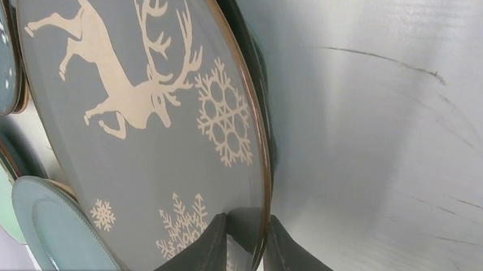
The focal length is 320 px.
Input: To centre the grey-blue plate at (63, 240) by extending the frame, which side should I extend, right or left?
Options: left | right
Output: left
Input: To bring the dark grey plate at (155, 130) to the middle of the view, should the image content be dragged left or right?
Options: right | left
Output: right
